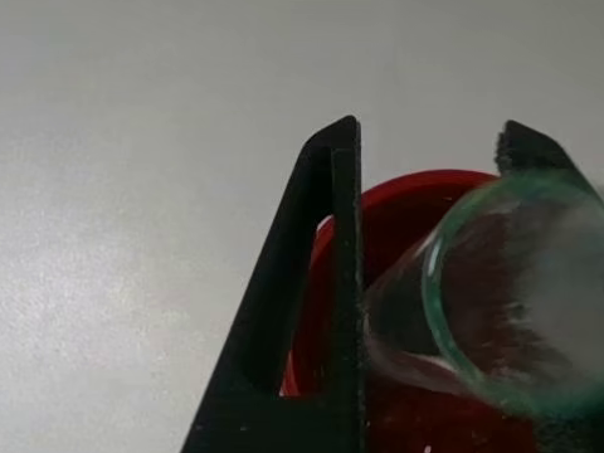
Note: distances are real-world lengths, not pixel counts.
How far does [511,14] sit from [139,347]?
182 millimetres

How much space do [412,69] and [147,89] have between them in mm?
98

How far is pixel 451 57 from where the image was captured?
299 millimetres

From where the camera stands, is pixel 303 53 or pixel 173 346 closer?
pixel 173 346

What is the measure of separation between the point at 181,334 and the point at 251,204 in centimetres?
5.0

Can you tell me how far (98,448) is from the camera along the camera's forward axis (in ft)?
0.892

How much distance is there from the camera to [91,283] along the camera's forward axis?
0.932ft

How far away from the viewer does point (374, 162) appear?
0.290m

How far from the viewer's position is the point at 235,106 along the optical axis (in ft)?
0.976

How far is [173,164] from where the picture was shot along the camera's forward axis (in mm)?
293

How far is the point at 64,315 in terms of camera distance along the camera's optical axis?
0.926 feet

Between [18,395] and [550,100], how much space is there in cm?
21.1

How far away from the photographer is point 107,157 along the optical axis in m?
0.294

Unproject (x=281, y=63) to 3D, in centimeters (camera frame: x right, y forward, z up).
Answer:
(-0.7, 30.1, 6.1)

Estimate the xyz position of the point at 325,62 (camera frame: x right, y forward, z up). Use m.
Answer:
(0.009, 0.300, 0.062)
